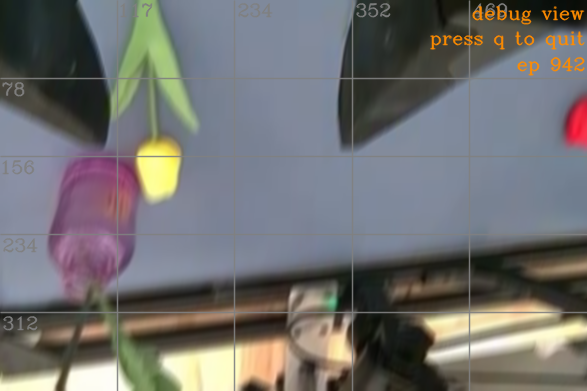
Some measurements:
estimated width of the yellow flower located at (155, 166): 3.4 cm.
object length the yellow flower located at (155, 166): 4.9 cm.
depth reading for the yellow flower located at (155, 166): 38.9 cm.
